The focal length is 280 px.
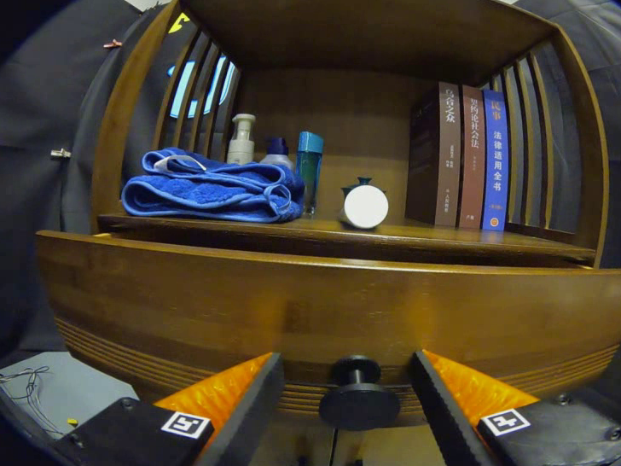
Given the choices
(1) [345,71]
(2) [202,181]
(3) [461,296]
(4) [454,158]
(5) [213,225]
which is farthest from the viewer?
(1) [345,71]

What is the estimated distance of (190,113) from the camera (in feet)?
1.296

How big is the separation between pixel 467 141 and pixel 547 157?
0.421 ft

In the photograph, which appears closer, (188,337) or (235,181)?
(188,337)

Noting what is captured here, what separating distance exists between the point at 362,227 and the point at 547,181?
28.4cm

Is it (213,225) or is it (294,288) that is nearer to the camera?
(294,288)

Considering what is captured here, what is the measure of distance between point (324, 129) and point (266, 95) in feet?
0.526

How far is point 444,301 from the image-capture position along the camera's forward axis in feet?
0.410

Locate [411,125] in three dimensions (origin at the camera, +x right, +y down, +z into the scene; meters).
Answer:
(0.196, -0.252, 0.501)

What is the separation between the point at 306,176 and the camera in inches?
16.30

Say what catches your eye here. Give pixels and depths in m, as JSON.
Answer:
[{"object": "shelf", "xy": [349, 238], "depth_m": 0.206}, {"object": "drawer", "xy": [340, 304], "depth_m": 0.131}, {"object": "knob", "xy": [358, 395], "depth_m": 0.103}, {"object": "white disc", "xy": [365, 206], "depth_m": 0.221}]

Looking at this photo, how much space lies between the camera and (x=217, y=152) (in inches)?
20.01

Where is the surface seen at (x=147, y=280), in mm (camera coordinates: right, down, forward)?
(-97, 30, 141)

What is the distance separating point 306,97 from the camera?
0.526 metres

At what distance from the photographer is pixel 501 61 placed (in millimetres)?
322

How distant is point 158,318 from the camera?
0.144 meters

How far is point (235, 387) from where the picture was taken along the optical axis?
0.341ft

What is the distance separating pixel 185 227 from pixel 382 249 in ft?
0.537
